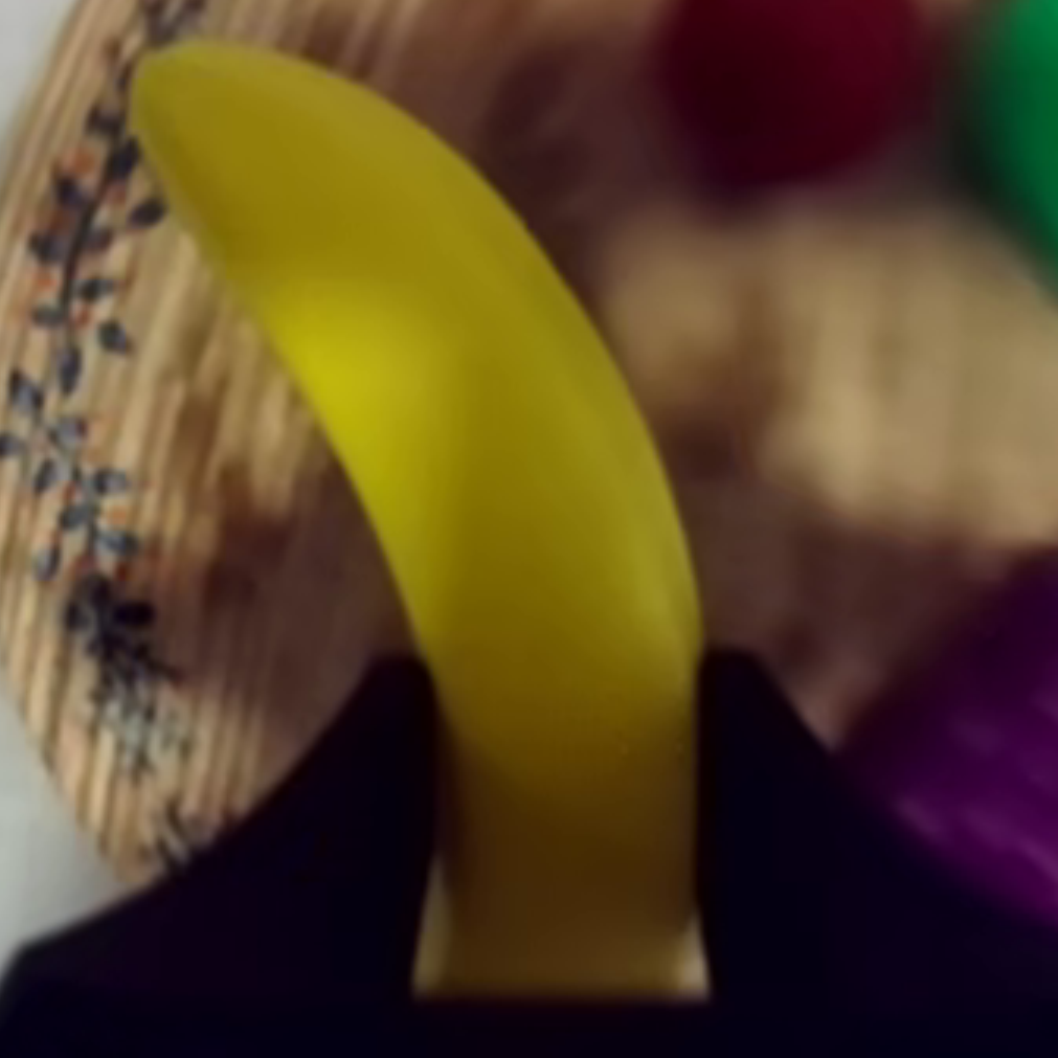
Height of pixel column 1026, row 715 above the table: 40 mm
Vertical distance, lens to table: 217 mm
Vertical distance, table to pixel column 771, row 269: 0 mm
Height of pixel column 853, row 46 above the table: 40 mm
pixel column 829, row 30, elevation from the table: 41 mm
